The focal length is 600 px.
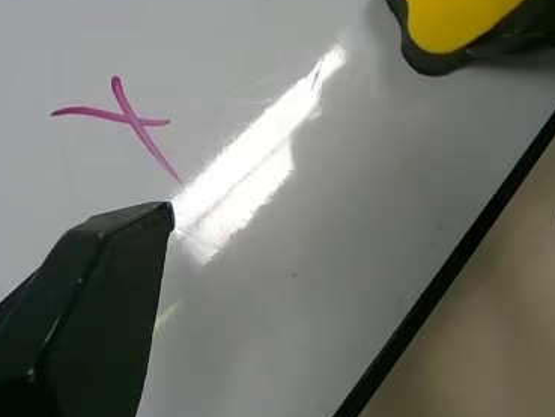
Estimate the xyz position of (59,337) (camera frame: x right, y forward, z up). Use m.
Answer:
(-0.023, 0.064, -0.013)

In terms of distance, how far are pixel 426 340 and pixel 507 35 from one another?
84 mm

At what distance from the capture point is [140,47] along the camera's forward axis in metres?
0.16

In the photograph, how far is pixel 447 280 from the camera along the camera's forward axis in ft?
0.49

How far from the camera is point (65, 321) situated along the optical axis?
66 millimetres

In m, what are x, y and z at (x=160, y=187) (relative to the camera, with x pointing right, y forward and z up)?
(-0.028, 0.147, 0.005)

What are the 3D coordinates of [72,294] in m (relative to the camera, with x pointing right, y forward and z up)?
(-0.023, 0.068, -0.009)

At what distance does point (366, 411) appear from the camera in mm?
139

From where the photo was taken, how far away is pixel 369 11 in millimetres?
178

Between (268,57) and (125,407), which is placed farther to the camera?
(268,57)

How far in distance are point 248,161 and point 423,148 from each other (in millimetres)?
50

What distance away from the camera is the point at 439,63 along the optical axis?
165 mm

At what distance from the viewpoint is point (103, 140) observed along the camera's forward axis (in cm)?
14.9

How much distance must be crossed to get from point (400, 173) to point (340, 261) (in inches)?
1.22

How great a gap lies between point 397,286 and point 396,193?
26 millimetres

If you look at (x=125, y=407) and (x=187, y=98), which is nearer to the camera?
(x=125, y=407)

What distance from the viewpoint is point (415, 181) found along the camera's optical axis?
0.16 metres

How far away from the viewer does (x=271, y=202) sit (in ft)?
0.50

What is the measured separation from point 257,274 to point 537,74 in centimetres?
10.9

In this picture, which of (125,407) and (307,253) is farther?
(307,253)

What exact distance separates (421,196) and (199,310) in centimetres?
6.6
